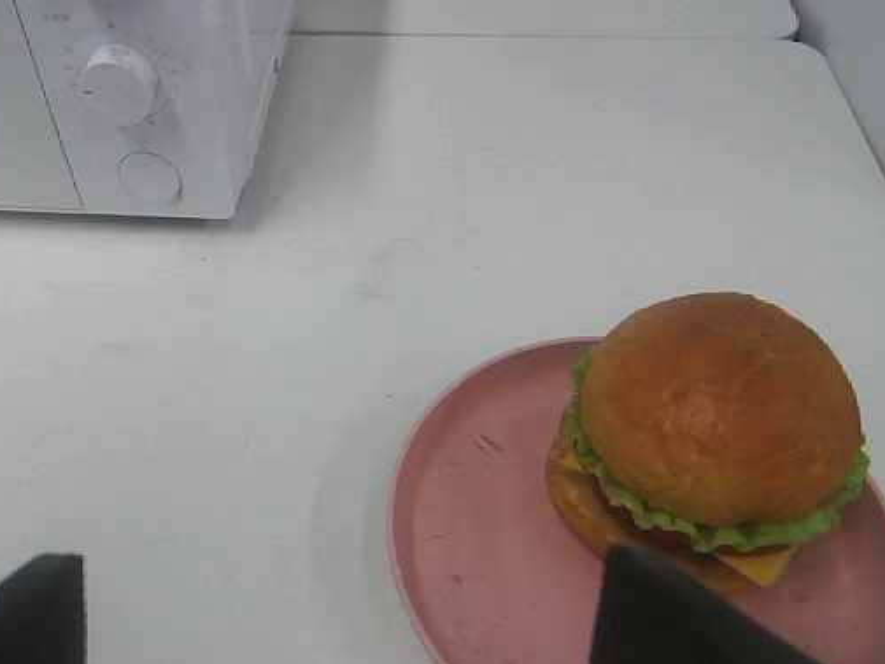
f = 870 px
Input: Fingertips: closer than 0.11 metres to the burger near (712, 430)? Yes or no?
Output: No.
